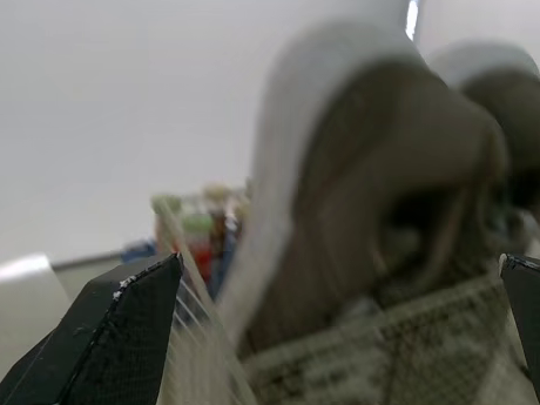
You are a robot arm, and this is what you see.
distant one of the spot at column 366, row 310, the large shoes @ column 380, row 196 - The spot at column 366, row 310
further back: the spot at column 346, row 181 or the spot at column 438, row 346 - The spot at column 438, row 346
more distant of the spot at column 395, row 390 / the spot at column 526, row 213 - The spot at column 395, row 390
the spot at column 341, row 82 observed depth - 7.8 inches
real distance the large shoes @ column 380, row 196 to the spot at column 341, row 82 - 2.1 inches
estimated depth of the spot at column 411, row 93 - 7.3 inches
